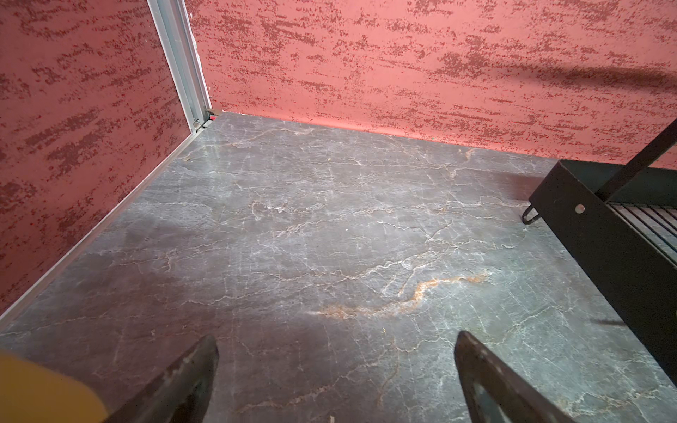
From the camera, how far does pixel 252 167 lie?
31.4 centimetres

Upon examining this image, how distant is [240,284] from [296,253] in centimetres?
5.5

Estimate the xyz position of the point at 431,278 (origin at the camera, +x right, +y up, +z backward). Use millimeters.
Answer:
(90, -60, -225)

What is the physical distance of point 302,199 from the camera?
11.11 inches

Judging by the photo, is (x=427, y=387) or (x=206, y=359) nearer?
(x=206, y=359)

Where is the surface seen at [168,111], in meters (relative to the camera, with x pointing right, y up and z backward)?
(-0.270, 0.149, -0.384)

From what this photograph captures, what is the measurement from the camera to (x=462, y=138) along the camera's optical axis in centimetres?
43.3

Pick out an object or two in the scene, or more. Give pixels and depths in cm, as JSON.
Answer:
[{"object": "tabletop", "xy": [330, 219], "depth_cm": 26.5}]

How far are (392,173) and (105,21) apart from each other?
0.381m

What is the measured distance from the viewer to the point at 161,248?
0.221 m

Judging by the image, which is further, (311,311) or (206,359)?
(311,311)

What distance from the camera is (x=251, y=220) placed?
9.99 inches

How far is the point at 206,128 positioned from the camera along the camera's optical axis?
37.1 cm

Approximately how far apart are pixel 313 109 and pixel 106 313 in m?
0.373

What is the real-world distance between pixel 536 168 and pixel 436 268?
0.286 m

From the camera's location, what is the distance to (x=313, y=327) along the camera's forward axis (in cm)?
18.6

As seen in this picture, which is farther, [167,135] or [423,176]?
[167,135]

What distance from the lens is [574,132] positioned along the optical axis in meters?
0.404
